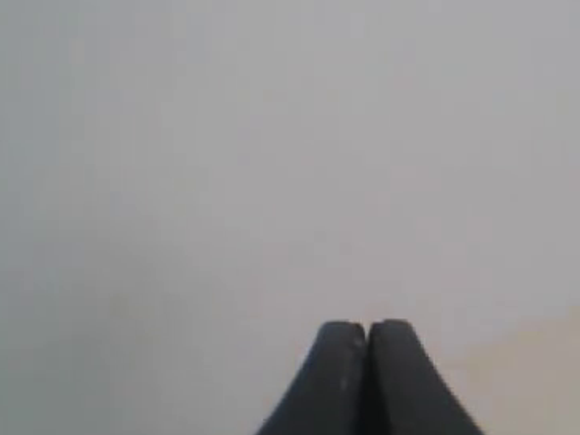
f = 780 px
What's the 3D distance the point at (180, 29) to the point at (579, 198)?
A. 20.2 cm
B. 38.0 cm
B
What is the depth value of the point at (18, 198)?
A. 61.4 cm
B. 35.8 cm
A
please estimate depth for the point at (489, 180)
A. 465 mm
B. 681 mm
B
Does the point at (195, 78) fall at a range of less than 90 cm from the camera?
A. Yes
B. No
A
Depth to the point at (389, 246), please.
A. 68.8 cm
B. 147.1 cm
A
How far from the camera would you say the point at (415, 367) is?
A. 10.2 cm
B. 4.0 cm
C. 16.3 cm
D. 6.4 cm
A
